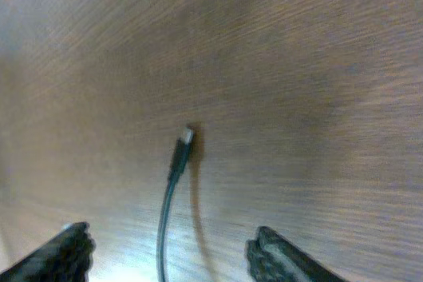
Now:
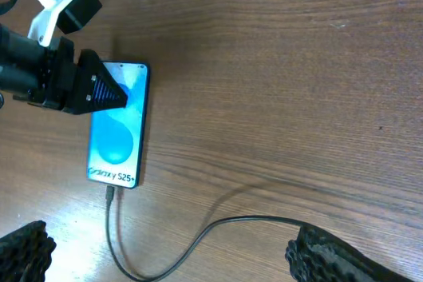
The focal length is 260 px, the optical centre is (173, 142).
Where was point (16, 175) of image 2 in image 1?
hidden
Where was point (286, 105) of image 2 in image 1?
[399, 120]
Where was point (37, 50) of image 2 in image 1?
moved
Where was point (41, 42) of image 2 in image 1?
out of view
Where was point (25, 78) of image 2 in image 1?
moved
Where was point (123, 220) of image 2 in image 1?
out of view
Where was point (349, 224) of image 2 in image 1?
out of view
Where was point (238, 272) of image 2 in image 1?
out of view
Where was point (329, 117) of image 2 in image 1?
out of view
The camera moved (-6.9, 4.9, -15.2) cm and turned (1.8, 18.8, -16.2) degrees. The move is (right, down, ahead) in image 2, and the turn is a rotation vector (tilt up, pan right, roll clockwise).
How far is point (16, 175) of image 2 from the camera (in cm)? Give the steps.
Match in image 1: hidden, so can't triangulate
Depth ≈ 46.0 cm
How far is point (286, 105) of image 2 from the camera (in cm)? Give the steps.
Match in image 1: (399, 120)
Lens distortion: small
Corrected for the turn = (399, 120) rotated by (-1.8, -18.8, 16.2) degrees = (277, 173)
Shift in y = 173 - 105 = 68 px
Pixels from centre = 173 - 142 = 31 px
Depth = (focal length · move down - pixels from centre · move ahead) / shift = (260 · 4.9 - 31 · (-15.2)) / 68 = (1274 - (-471.2)) / 68 = 1745.2 / 68 = 25.7 cm
